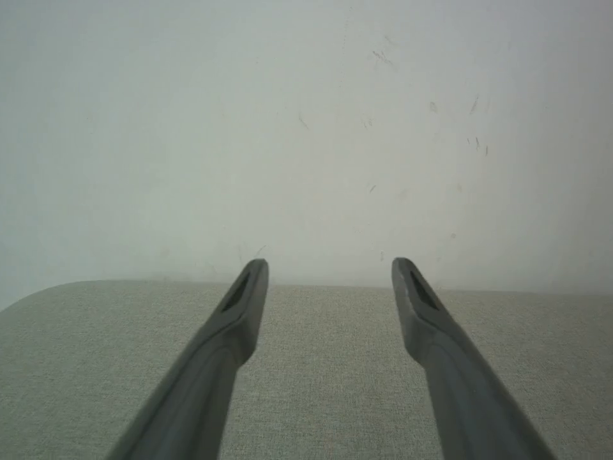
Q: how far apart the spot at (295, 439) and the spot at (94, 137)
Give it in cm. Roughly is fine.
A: Estimated: 55 cm.
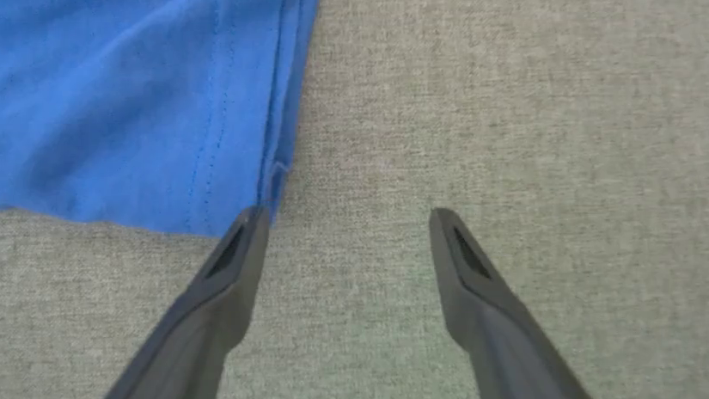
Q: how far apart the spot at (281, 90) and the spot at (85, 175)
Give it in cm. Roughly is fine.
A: Estimated: 6 cm.
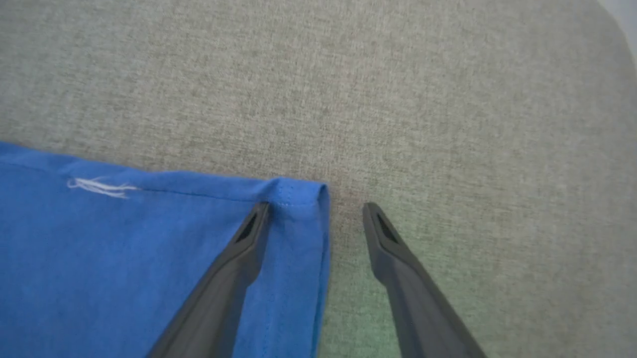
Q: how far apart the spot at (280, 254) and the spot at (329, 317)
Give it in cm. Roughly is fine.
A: Estimated: 3 cm.
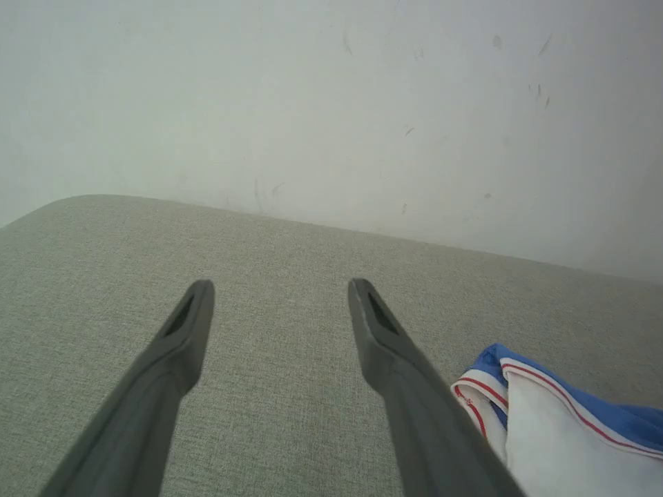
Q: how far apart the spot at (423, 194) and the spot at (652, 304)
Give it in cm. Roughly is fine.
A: Estimated: 32 cm.
